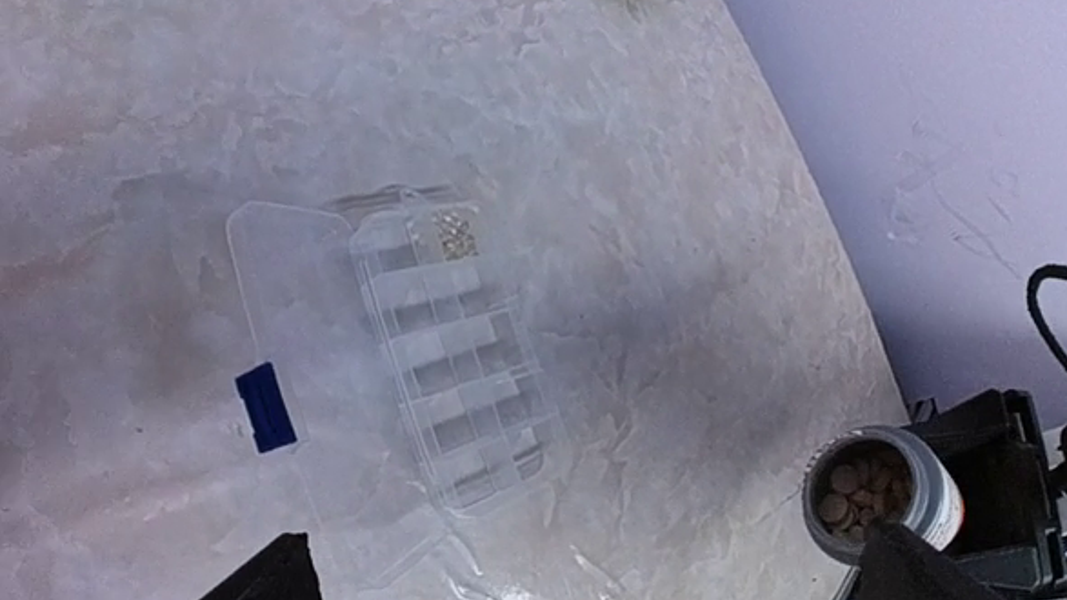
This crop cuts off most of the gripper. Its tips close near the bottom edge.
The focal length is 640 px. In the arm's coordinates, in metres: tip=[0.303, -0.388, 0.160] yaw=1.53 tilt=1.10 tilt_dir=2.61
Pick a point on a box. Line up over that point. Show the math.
Box: pixel (444, 348)
Where the gripper would land: (291, 540)
Error right in the image ≈ 0.060 m
Error up in the image ≈ 0.086 m
Image right, in the arm's axes = (cos(yaw), sin(yaw)) = (cos(1.53), sin(1.53)) = (0.041, 0.999)
Image up, in the arm's axes = (-sin(yaw), cos(yaw)) = (-0.999, 0.041)
Move = error right * image right + error up * image up = 0.060 * (0.041, 0.999) + 0.086 * (-0.999, 0.041) = (-0.083, 0.063) m
New position = tip + move = (0.303, -0.388) + (-0.083, 0.063) = (0.220, -0.325) m
Distance to move = sqrt((-0.083)^2 + 0.063^2) = 0.104 m
Lined up to begin with (within 0.02 m)? 0.104 >= 0.02, so no
